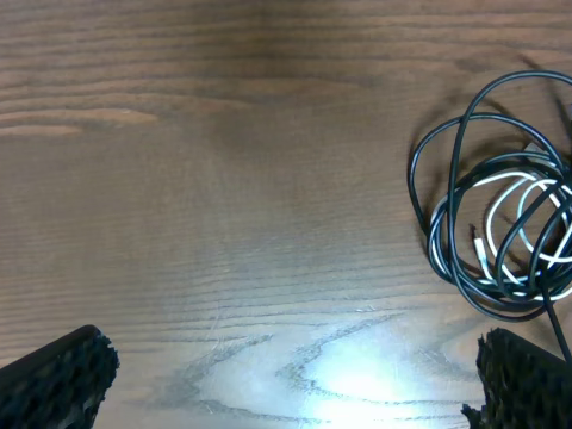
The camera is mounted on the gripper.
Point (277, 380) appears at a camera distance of 30.8cm.
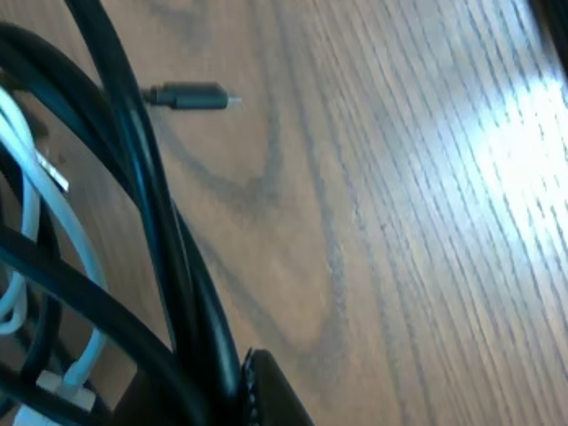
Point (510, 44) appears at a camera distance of 26.5cm.
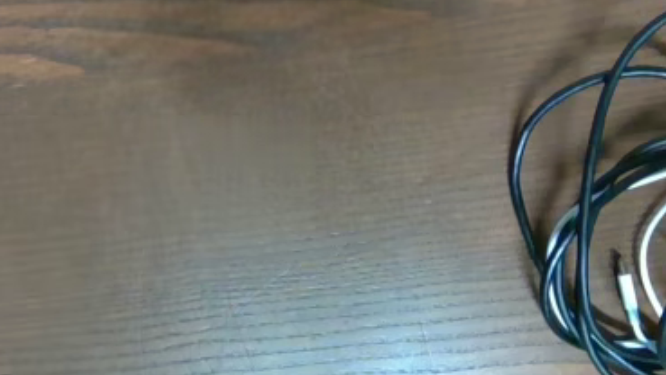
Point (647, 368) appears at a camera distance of 27.5cm.
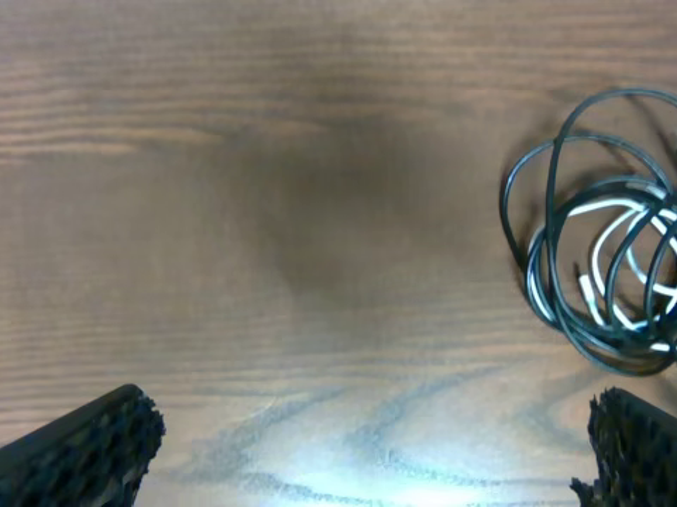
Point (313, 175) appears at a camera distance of 32.6cm.
